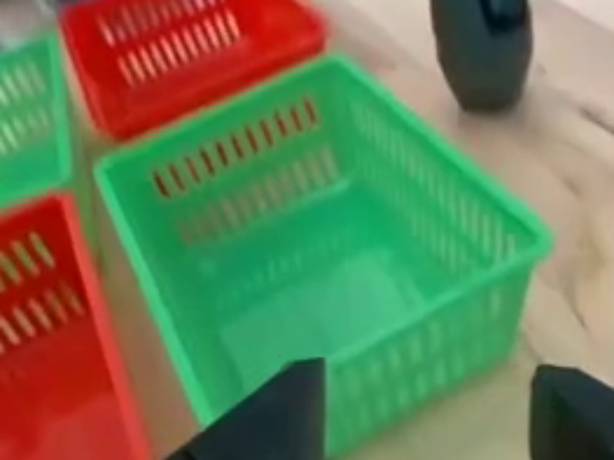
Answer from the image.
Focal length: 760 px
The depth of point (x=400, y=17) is 17.9 in.
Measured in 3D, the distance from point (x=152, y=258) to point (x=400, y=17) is 9.9 in.
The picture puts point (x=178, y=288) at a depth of 11.2 in.
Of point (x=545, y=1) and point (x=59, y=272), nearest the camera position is point (x=59, y=272).
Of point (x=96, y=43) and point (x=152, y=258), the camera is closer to point (x=152, y=258).
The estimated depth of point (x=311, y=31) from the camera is 14.0 in.
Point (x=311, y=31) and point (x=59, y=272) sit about 6.1 in from each other.
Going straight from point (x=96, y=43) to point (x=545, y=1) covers 10.2 in.
